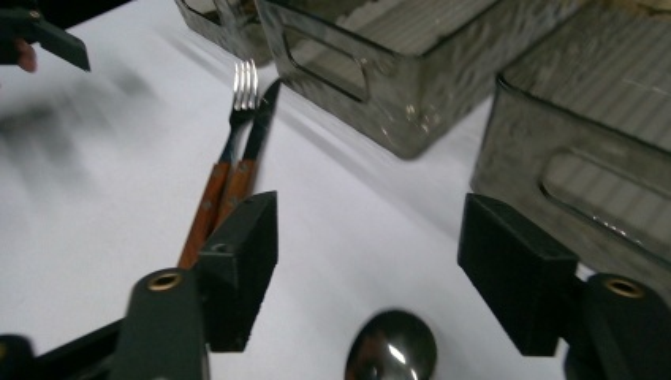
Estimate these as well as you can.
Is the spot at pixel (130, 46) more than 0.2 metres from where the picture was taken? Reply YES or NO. YES
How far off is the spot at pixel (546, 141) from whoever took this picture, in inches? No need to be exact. ~6 inches
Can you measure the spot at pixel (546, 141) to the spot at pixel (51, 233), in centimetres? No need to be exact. ~31 centimetres
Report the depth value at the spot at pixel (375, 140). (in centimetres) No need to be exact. ~24 centimetres
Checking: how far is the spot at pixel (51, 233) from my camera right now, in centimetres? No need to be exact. ~24 centimetres
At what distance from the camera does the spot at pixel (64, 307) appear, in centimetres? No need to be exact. ~20 centimetres
